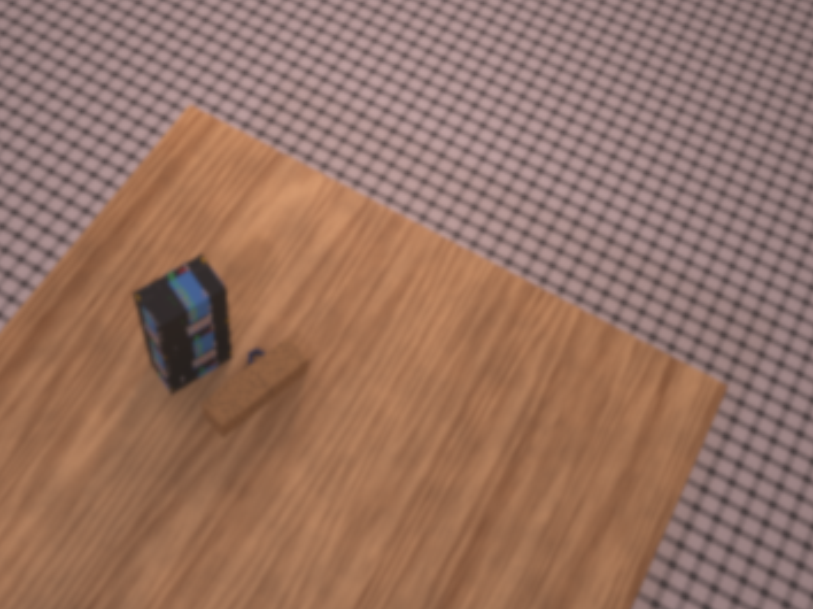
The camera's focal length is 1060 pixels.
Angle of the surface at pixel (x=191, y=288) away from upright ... 89 deg
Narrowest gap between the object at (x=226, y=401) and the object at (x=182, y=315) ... 3.2 cm
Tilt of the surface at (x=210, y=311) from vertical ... 1 deg
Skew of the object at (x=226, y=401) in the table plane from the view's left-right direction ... 43 deg
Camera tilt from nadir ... 27 deg
